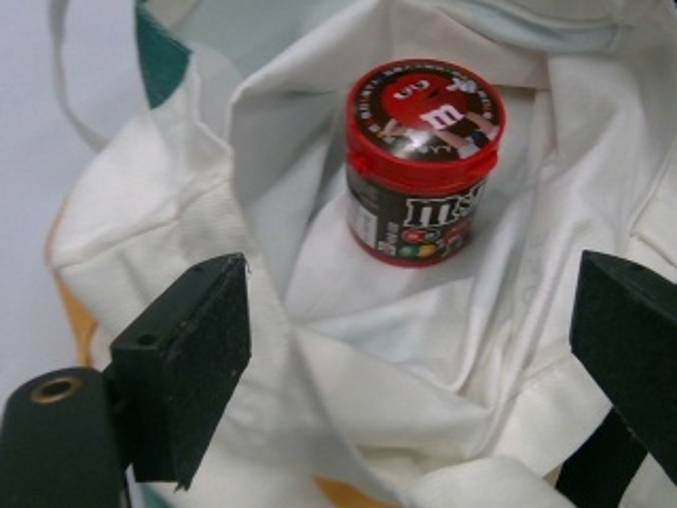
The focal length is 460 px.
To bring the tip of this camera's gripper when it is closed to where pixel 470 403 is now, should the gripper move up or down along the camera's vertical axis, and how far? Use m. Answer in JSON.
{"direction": "down", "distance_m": 0.039}

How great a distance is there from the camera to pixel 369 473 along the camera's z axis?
0.411 feet

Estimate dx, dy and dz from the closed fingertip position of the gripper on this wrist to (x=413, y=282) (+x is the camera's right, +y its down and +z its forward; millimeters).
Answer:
(20, 6, 108)

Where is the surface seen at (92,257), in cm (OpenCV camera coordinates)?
(-7.6, 0.1, 14.6)

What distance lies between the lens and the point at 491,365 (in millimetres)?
154

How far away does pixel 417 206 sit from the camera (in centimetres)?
18.4

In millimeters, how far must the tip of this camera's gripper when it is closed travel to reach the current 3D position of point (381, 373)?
46

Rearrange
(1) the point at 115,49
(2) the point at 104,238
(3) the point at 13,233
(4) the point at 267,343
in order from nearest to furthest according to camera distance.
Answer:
(4) the point at 267,343
(2) the point at 104,238
(3) the point at 13,233
(1) the point at 115,49

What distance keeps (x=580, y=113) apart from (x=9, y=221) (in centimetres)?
29.5

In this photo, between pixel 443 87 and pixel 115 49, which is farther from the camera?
pixel 115 49

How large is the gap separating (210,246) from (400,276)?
11.1 centimetres

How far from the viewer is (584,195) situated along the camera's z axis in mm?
170

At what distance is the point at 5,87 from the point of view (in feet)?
1.004

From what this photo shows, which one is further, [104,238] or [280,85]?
[280,85]

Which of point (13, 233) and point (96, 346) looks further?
point (13, 233)

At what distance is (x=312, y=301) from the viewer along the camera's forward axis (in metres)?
0.213

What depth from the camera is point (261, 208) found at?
222 mm

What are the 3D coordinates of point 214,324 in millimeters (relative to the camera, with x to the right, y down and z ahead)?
(-21, 12, 81)

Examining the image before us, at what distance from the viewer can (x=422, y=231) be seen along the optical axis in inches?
7.83

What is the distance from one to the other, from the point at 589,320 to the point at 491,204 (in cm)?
16.3

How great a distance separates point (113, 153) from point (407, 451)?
0.523 ft

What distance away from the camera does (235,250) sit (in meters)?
0.133

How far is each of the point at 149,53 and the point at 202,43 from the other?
7.4cm

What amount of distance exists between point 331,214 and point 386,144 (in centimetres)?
7.8

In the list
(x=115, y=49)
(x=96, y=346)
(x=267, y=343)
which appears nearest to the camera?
(x=267, y=343)

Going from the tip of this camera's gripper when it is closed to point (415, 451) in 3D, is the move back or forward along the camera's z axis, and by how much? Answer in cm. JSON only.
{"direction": "forward", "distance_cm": 2.4}

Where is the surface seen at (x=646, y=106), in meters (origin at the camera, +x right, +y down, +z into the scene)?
(0.145, -0.070, 0.207)
